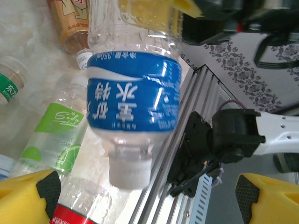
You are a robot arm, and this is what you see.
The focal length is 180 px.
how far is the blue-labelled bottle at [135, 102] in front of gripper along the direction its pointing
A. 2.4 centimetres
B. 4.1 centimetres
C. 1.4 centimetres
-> A. 2.4 centimetres
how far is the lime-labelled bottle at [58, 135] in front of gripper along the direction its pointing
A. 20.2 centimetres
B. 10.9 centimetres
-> B. 10.9 centimetres
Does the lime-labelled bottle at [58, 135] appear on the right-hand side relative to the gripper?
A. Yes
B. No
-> B. No
